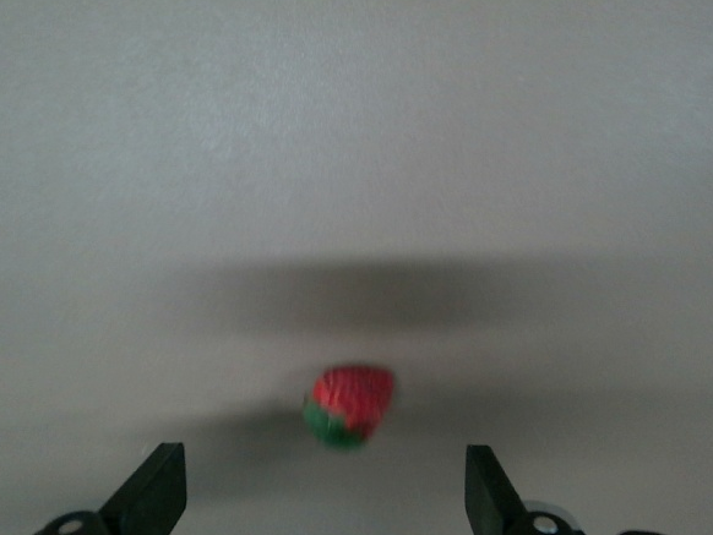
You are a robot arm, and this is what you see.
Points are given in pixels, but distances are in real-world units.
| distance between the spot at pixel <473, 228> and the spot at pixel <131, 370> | 15.5 centimeters |
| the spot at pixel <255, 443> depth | 20.5 centimeters |
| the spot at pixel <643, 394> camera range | 21.3 centimeters |
